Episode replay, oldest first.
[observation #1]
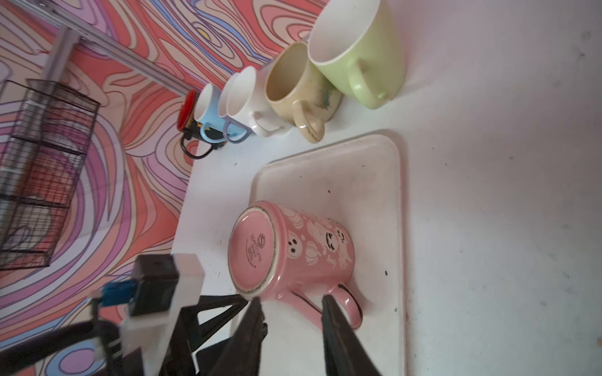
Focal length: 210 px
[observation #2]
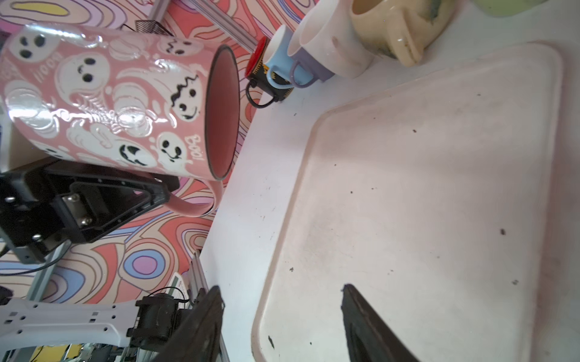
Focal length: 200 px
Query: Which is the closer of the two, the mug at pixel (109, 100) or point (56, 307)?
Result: The mug at pixel (109, 100).
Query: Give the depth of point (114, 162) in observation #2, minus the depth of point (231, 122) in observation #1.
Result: -28.7 cm.
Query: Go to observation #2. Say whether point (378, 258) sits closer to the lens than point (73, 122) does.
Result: No.
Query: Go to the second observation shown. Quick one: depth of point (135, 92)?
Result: 10.8 cm.
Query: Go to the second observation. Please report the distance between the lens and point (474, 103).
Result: 18.5 cm.
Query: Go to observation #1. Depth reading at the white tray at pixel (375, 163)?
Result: 25.2 cm.
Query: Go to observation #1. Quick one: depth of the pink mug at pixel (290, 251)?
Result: 16.7 cm.
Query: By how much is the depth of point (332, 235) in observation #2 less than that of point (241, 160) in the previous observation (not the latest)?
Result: 22.7 cm.
